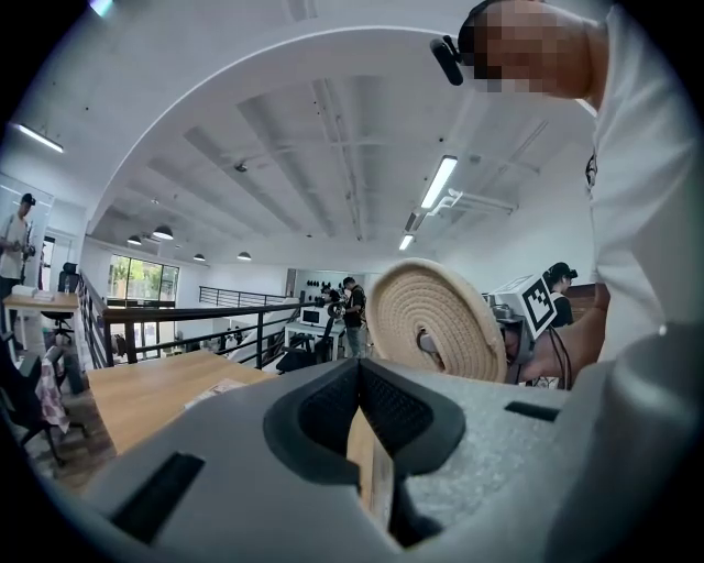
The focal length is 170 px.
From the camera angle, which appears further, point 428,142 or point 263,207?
point 263,207

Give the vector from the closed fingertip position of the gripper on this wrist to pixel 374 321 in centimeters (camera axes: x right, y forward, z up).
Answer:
(2.0, 12.0, -0.7)

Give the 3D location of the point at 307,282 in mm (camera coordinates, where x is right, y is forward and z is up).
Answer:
(-1864, 6450, -135)

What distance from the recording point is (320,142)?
2209 millimetres

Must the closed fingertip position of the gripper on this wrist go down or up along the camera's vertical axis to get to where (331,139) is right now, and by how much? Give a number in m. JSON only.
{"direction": "up", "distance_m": 2.049}

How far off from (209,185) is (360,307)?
484.3 centimetres

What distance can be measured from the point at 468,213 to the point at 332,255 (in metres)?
4.53

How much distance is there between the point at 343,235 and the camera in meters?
6.17

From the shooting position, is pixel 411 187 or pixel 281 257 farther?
pixel 281 257

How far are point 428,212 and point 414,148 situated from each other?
1112 mm

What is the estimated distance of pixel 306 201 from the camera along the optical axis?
153.38 inches

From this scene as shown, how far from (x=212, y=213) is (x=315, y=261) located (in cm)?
401.0

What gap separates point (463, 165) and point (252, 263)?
7.30 meters

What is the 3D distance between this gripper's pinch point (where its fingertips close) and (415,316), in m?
0.10

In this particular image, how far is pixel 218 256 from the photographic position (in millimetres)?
6165

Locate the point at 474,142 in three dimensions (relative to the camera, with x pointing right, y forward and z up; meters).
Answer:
(1.616, 1.571, 1.840)

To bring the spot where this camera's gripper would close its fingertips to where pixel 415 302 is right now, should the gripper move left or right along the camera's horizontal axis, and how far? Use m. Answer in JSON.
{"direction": "right", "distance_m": 0.061}

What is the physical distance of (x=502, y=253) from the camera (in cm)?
244.9

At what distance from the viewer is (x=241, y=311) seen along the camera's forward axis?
147.7cm

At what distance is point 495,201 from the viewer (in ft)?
6.61

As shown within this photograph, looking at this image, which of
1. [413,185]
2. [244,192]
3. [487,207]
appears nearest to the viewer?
[487,207]

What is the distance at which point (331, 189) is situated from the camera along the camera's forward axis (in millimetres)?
3629

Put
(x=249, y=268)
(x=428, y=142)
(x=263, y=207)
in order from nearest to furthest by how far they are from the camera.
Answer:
(x=428, y=142)
(x=263, y=207)
(x=249, y=268)

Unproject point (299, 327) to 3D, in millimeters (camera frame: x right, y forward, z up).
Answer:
(-760, 2202, -675)

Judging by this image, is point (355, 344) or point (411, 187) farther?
point (411, 187)

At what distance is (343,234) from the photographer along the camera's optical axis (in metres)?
6.16

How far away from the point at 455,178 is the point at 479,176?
395mm
